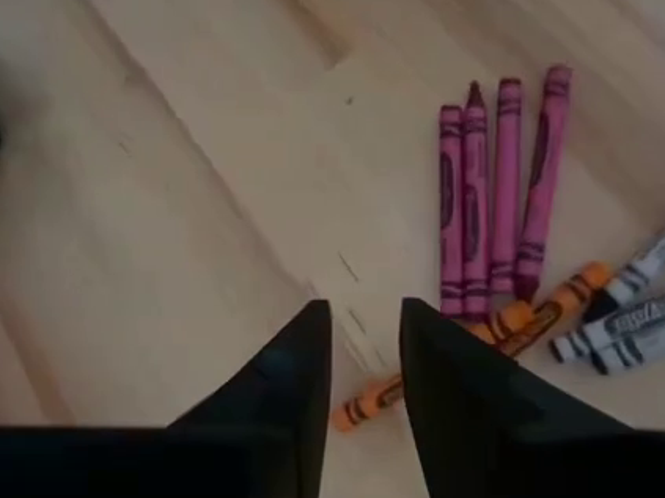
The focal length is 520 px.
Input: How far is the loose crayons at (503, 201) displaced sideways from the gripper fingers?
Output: Estimate: 5.8 cm to the right.
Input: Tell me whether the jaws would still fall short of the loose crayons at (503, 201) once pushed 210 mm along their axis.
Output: no
